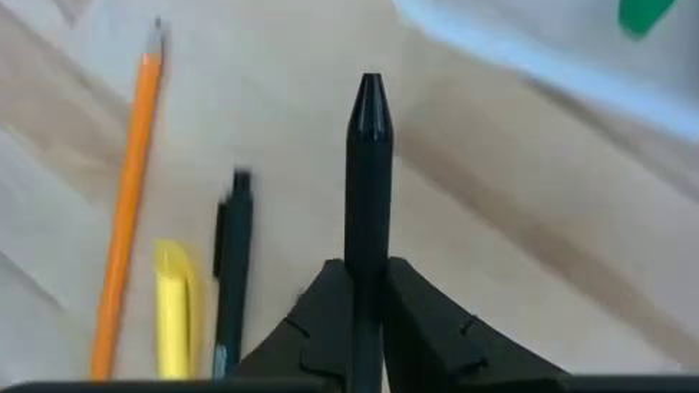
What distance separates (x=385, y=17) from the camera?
0.163 m

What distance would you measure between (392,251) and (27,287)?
0.508 feet

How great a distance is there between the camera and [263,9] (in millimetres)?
169

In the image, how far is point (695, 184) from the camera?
15.0 cm

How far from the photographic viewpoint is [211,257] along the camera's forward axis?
177 millimetres

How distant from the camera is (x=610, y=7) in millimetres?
151

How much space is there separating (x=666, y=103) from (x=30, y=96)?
23.3 centimetres

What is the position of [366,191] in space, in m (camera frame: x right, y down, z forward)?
(0.004, -0.001, 0.100)

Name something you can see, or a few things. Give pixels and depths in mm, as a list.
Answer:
- black pen [369,165]: 99 mm
- orange pencil [134,194]: 178 mm
- dark pen [234,257]: 168 mm
- yellow pen [172,314]: 171 mm

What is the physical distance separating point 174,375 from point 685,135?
0.192 metres

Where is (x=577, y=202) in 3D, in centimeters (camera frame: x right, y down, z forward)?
(7.4, 0.2, 15.5)

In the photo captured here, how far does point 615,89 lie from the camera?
151mm

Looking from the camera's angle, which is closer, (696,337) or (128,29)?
(696,337)

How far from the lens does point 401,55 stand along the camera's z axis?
0.533ft

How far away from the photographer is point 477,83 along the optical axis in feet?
0.521

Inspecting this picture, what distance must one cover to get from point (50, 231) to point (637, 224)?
0.219 meters

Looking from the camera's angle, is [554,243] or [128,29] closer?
[554,243]

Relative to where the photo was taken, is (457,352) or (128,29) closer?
(457,352)
